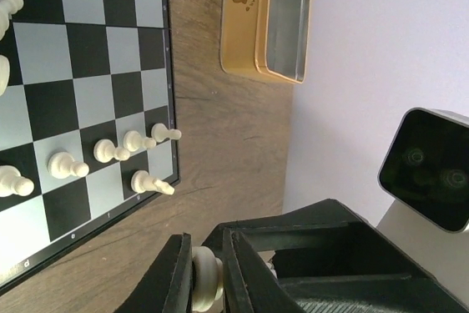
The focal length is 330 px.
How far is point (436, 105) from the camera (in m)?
0.607
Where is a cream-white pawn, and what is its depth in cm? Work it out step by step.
Pixel: (6, 181)
Endpoints: (10, 166), (10, 194)
Apparent span = 194 − 166 = 28 px
Physical span ≈ 1.4 cm
Distance from the camera = focal length × physical span / apparent span = 330 × 1.4 / 28 = 16.5 cm
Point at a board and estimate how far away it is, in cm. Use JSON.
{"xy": [86, 46], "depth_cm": 20.6}
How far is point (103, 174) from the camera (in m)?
0.229
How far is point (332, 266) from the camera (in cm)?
14.9
